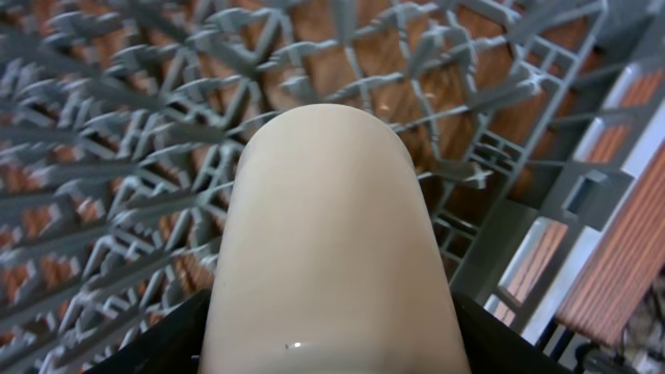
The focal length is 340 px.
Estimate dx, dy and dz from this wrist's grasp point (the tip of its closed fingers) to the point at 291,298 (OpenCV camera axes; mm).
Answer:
(-7, -12, -28)

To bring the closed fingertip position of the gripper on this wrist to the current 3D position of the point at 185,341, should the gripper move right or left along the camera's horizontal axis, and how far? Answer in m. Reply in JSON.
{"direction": "left", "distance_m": 0.034}

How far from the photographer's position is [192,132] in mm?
247

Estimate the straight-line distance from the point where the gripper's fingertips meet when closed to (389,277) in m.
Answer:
0.031

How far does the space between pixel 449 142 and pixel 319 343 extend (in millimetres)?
204

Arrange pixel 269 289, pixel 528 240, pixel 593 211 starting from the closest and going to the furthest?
1. pixel 269 289
2. pixel 593 211
3. pixel 528 240

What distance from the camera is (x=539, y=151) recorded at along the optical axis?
22.1cm

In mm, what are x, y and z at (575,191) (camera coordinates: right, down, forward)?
(131, 3, 178)

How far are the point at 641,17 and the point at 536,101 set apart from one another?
2.49 inches

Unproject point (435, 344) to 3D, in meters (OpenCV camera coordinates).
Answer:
(0.022, 0.033, 0.069)

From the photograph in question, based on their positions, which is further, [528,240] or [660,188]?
[660,188]

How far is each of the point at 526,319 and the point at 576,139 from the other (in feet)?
0.349

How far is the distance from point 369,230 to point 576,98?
210 millimetres

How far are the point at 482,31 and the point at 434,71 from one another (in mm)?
40

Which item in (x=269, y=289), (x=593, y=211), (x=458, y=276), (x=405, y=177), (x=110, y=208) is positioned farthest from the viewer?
(x=110, y=208)

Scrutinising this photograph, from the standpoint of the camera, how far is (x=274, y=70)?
0.236 m

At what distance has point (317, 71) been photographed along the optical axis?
0.776 ft

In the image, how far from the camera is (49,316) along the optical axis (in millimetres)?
276

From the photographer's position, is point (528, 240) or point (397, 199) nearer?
point (397, 199)

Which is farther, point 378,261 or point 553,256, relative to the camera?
point 553,256

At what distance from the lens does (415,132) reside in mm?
239

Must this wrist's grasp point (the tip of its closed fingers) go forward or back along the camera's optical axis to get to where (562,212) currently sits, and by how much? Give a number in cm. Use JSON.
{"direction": "forward", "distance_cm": 8.4}

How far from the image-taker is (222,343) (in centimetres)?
6.9

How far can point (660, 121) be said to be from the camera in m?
0.156

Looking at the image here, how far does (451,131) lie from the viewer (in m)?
0.235

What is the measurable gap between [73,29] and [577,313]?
41.5cm

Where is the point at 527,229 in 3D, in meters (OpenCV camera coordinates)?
(0.114, 0.025, 0.193)
